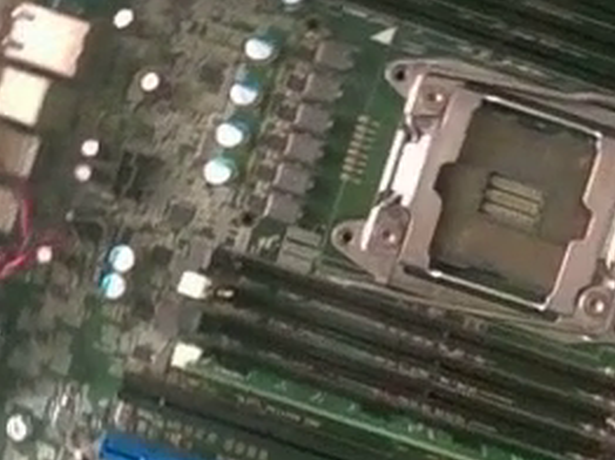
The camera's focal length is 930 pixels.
1. depth of the spot at pixel (397,5)
30.1 cm.
2. Range to the spot at pixel (249,322)?
30.5 cm.
3. Please report the distance between the lens and the spot at pixel (66,275).
31.8 cm.
4. Camera-to-spot at pixel (71,343) range?
31.8 cm.
5. distance from camera to the spot at pixel (163,207)?
31.4 cm.
6. What distance separates the spot at pixel (264,289) from the camera?
30.8 cm.
7. Give me the range from the camera to the spot at pixel (193,38).
31.2 cm.
8. What is the distance between the spot at pixel (397,5) and the spot at pixel (71,343), measured point to point?
15.6 cm.
